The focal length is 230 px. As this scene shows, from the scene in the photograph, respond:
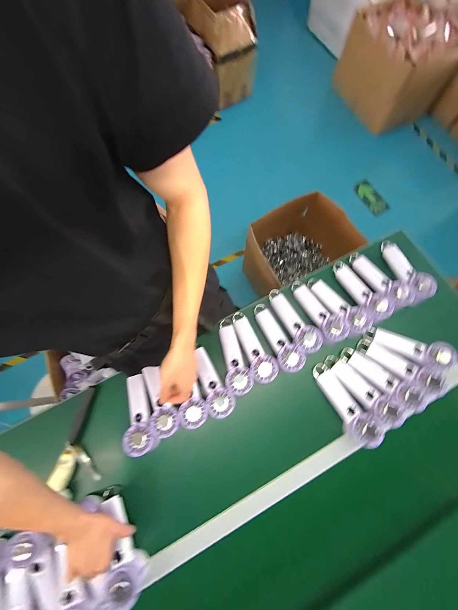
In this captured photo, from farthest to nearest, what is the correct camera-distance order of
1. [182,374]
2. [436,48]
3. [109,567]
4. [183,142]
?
[436,48]
[109,567]
[182,374]
[183,142]

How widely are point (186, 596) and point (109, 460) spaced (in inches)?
45.36

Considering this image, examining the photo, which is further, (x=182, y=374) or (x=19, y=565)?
(x=19, y=565)

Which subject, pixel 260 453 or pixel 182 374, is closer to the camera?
pixel 182 374

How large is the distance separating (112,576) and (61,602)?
11.2 centimetres

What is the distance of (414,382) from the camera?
539mm

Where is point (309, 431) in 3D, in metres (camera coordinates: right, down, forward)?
(0.212, 0.335, 0.605)

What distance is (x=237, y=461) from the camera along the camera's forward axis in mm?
596

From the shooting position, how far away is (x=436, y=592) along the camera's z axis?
0.702m

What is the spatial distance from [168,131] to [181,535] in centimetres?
75.5

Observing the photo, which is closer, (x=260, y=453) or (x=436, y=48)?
(x=260, y=453)

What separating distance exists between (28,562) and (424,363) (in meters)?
0.985

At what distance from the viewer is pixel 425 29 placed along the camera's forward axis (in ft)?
5.398

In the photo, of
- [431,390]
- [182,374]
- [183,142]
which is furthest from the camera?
[431,390]

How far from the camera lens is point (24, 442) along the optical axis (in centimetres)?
53.5

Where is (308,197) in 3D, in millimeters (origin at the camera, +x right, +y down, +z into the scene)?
(414, -559, 1194)

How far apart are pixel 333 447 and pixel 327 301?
1.202ft

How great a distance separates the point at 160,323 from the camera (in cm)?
42.2

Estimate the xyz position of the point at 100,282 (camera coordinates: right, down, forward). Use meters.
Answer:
(-0.148, -0.026, 0.263)

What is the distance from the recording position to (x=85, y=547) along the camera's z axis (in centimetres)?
42.3

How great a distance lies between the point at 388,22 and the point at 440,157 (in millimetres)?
1083

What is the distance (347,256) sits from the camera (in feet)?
2.296

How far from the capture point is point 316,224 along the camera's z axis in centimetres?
129.4
